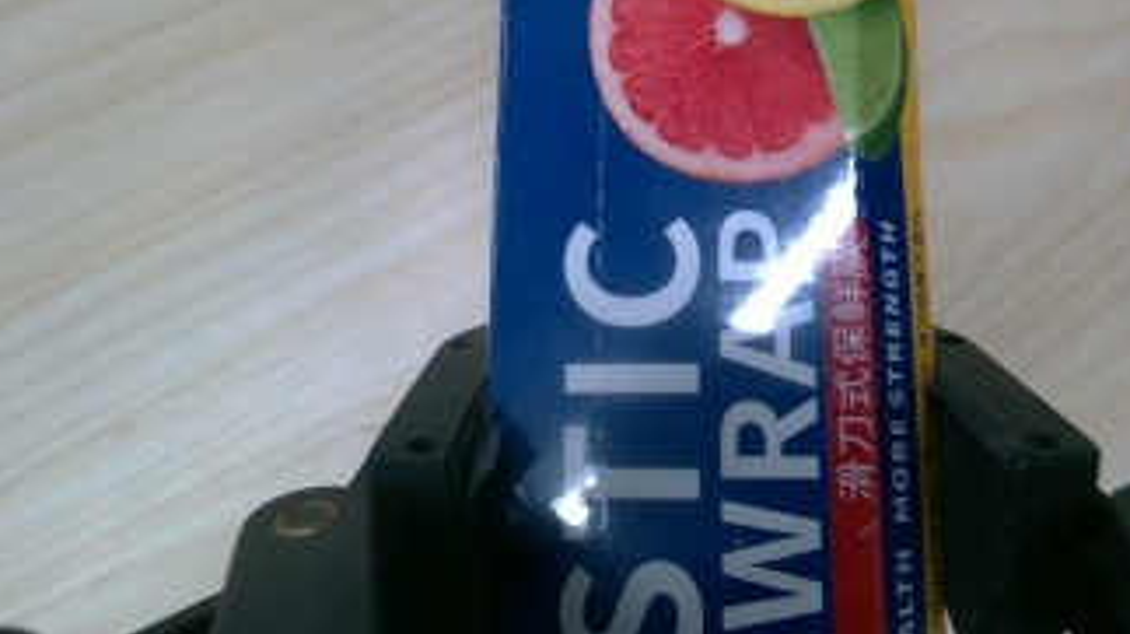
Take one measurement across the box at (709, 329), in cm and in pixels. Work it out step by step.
True span ~ 4.9 cm
Edges: (495, 329), (928, 329)
Span in the image = 928 - 495 = 433 px
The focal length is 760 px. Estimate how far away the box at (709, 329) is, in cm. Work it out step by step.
Depth = focal length * true span / span in the image = 760 * 4.9 / 433 = 8.6 cm
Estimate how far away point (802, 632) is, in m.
0.078
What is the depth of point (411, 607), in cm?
7.5
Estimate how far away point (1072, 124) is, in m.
0.170
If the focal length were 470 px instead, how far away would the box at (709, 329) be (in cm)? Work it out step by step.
Depth = focal length * true span / span in the image = 470 * 4.9 / 433 = 5.3 cm
